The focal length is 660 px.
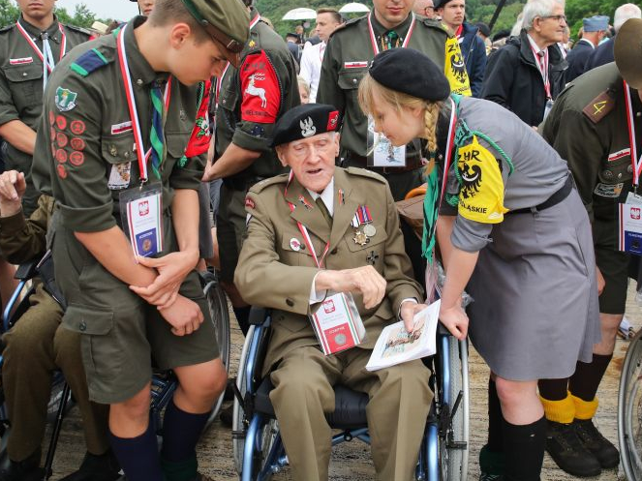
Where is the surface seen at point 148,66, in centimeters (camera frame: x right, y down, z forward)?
(-54, -54, 206)

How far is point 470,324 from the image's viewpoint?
250cm

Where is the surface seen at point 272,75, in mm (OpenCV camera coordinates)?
(-211, -720, 2884)

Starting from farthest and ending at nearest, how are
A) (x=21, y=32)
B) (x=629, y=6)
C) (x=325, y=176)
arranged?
1. (x=629, y=6)
2. (x=21, y=32)
3. (x=325, y=176)

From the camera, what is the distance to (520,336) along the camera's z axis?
224cm

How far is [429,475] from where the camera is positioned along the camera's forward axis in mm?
2089

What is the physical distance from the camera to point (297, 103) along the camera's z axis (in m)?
3.05

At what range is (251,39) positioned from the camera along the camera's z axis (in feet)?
9.34

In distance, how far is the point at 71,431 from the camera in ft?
10.8

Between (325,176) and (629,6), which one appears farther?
(629,6)

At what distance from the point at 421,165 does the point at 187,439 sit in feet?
5.44

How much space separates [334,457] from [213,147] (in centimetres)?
159

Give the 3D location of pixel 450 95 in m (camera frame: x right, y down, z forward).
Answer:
(0.42, -0.47, 2.14)

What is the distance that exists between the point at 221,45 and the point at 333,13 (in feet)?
22.4

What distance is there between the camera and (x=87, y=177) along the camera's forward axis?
201cm

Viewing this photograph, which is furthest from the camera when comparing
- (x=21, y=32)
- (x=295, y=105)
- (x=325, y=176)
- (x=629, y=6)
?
(x=629, y=6)

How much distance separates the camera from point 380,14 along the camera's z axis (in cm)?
328

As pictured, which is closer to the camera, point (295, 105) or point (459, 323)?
point (459, 323)

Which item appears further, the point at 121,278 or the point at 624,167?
the point at 624,167

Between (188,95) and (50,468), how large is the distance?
1467 mm

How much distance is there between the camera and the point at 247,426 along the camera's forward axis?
236 centimetres

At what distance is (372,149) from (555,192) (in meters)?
1.09

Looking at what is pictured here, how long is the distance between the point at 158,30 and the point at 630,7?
19.9 ft
